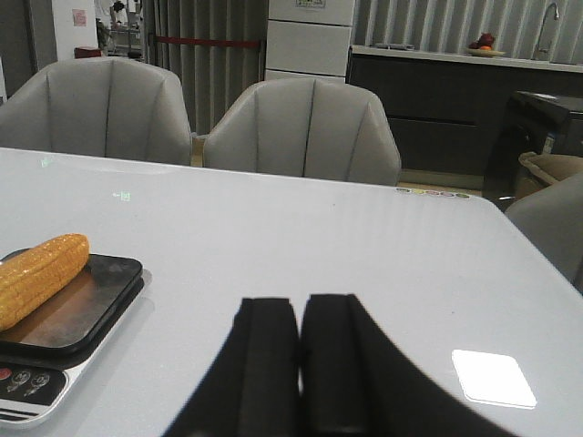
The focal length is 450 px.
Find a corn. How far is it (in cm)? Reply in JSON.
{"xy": [33, 275], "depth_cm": 35.9}
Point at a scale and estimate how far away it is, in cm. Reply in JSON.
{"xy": [49, 348], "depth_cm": 33.5}
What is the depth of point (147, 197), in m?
0.731
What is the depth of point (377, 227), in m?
0.686
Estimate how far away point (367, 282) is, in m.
0.531
